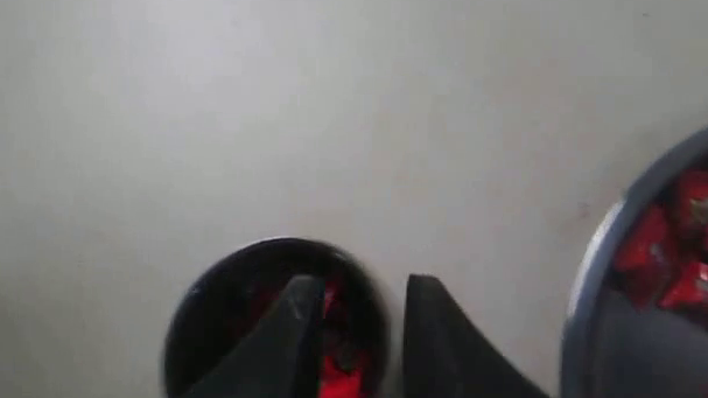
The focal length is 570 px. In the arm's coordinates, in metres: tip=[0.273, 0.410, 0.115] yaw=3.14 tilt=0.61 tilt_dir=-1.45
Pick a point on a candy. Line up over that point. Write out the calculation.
Candy: pixel (340, 389)
Going straight down, the gripper lands at: (379, 314)
Offset right in the image ≈ -0.013 m
Offset up in the image ≈ -0.023 m
Image right, in the arm's axes = (cos(yaw), sin(yaw)) = (cos(3.14), sin(3.14)) = (-1.000, 0.002)
Image up, in the arm's axes = (-sin(yaw), cos(yaw)) = (-0.002, -1.000)
Move = offset right × image right + offset up × image up = -0.013 × (-1.000, 0.002) + (-0.023) × (-0.002, -1.000) = (0.013, 0.023) m
Goal = tip + move = (0.273, 0.410) + (0.013, 0.023) = (0.286, 0.433) m
Distance to move = √(0.013² + 0.023²) = 0.026 m
Already lined up (within 0.02 m)? 0.026 ≥ 0.02, so no
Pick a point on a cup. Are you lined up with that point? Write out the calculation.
Cup: pixel (187, 316)
Going straight down, the gripper lands at: (379, 314)
Offset right in the image ≈ -0.056 m
Offset up in the image ≈ -0.001 m
Image right, in the arm's axes = (cos(yaw), sin(yaw)) = (cos(3.14), sin(3.14)) = (-1.000, 0.002)
Image up, in the arm's axes = (-sin(yaw), cos(yaw)) = (-0.002, -1.000)
Move = offset right × image right + offset up × image up = -0.056 × (-1.000, 0.002) + (-0.001) × (-0.002, -1.000) = (0.056, 0.001) m
Goal = tip + move = (0.273, 0.410) + (0.056, 0.001) = (0.329, 0.411) m
Distance to move = √(0.056² + 0.001²) = 0.056 m
Lined up (within 0.02 m)? 0.056 ≥ 0.02, so no
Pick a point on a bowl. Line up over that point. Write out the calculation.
Bowl: pixel (582, 294)
Going straight down, the gripper lands at: (379, 314)
Offset right in the image ≈ 0.072 m
Offset up in the image ≈ 0.008 m
Image right, in the arm's axes = (cos(yaw), sin(yaw)) = (cos(3.14), sin(3.14)) = (-1.000, 0.002)
Image up, in the arm's axes = (-sin(yaw), cos(yaw)) = (-0.002, -1.000)
Move = offset right × image right + offset up × image up = 0.072 × (-1.000, 0.002) + 0.008 × (-0.002, -1.000) = (-0.072, -0.008) m
Goal = tip + move = (0.273, 0.410) + (-0.072, -0.008) = (0.201, 0.402) m
Distance to move = √((-0.072)² + (-0.008)²) = 0.072 m
Already lined up (within 0.02 m)? 0.072 ≥ 0.02, so no
